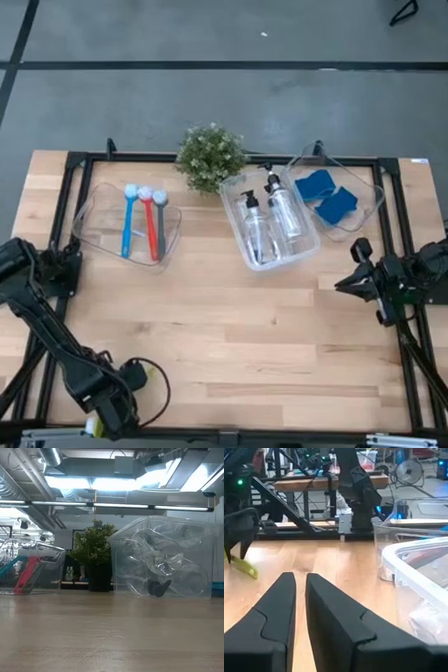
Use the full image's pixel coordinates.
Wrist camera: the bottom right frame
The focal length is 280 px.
The estimated depth of the brush at 241,565 from the camera is 62.0 cm.
In this image, the depth of the spot at 322,597 is roughly 8.6 cm.
Measured from the camera, the spot at 288,559 is 68.4 cm away.
The estimated distance from the brush at 241,565 to the spot at 288,559 is 11.8 cm.
distance from the spot at 262,489 to the spot at 361,628 is roughly 75.7 cm
